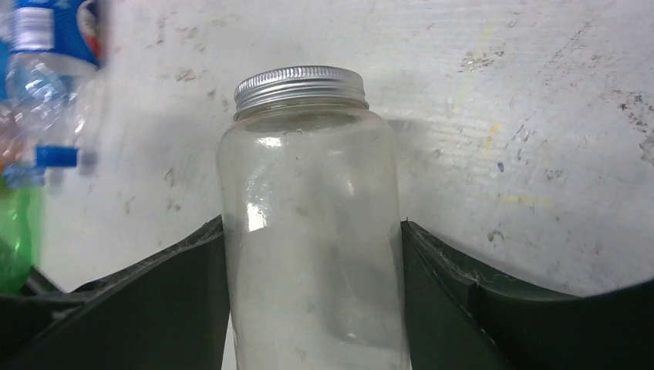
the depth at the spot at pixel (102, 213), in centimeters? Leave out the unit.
29.9

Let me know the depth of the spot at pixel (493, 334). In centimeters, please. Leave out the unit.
6.5

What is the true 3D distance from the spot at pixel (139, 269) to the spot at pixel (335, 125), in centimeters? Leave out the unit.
7.3

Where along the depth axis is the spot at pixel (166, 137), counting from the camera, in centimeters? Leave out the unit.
26.1

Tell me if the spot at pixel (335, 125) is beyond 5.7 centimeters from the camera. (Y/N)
Y

